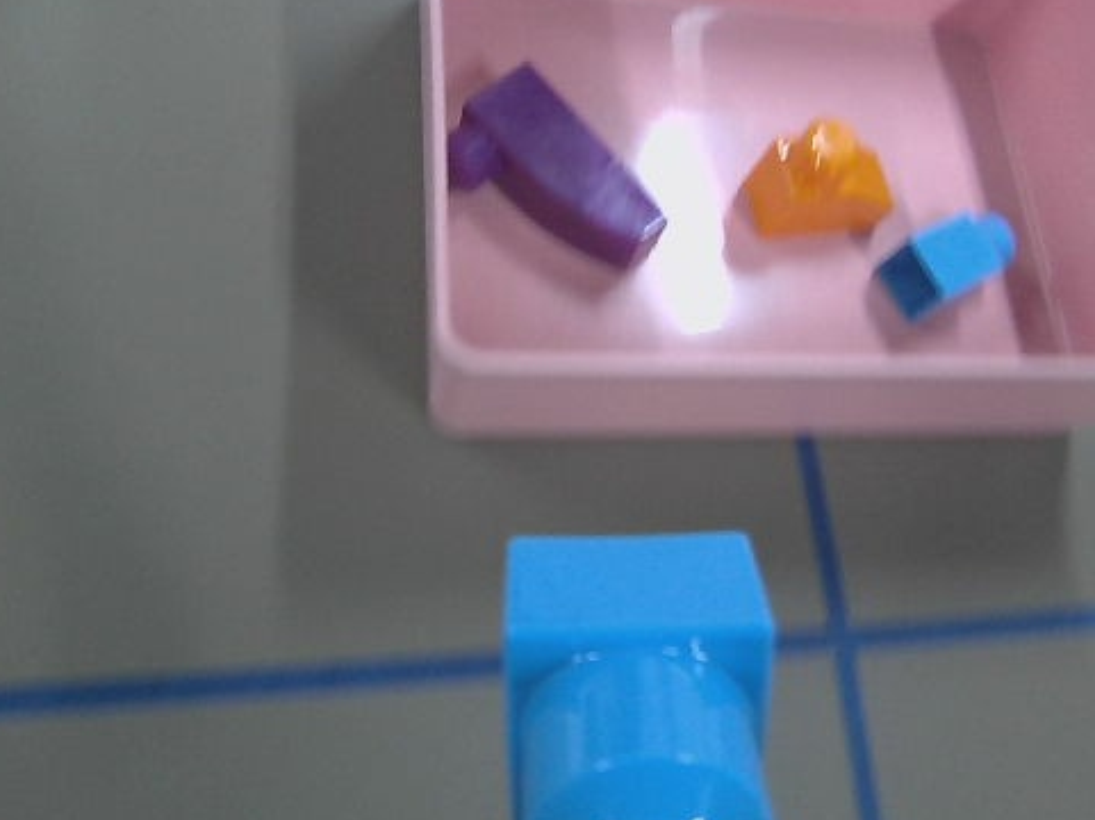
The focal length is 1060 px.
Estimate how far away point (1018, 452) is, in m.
0.481
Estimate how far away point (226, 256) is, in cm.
43.6
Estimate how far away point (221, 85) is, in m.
0.465
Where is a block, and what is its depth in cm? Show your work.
Pixel: (520, 140)
Edge pixels: (467, 101), (631, 266)
Size in the image = √((631 − 467)² + (266 − 101)²) = 233 px
True size ≈ 9.8 cm
Depth = focal length × true size ÷ size in the image = 1060 × 9.8 ÷ 233 = 44.6 cm
